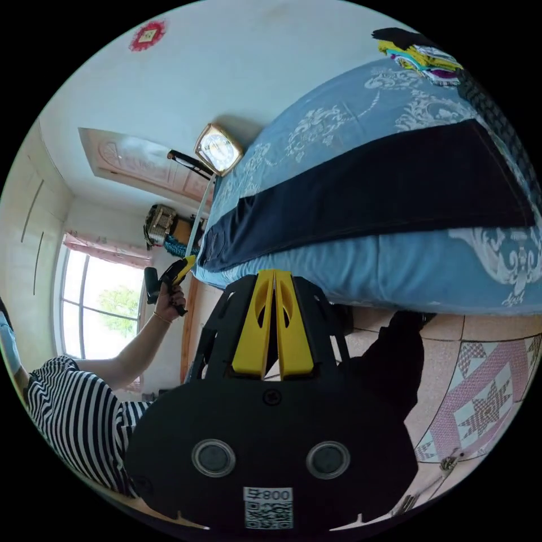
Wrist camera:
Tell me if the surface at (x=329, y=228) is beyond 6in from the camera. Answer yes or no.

Yes.

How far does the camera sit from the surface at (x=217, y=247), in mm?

Looks like 716mm.

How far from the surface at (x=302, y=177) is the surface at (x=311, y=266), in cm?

About 25cm, straight-line.

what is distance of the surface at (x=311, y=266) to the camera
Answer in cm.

Depth: 30cm.

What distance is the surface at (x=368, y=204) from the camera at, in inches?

Roughly 8in from the viewpoint.

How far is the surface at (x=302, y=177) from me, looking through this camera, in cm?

I'd say 37cm.

